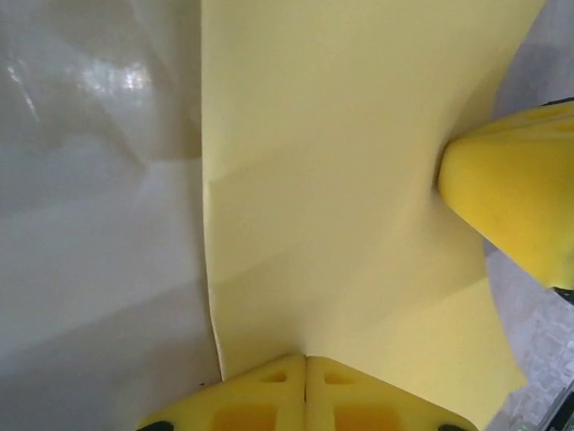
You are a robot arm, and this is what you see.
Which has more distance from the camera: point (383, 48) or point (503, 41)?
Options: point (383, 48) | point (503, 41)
point (503, 41)
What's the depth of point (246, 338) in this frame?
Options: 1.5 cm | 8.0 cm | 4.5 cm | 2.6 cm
8.0 cm
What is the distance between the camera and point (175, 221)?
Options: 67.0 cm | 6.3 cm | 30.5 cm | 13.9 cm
6.3 cm
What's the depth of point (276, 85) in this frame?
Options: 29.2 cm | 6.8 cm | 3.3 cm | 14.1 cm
6.8 cm
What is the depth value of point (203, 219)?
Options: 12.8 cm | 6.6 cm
6.6 cm
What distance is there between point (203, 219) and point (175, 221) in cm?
0.5 cm
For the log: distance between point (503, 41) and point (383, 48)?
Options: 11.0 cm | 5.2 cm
5.2 cm
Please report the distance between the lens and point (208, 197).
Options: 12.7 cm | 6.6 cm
6.6 cm
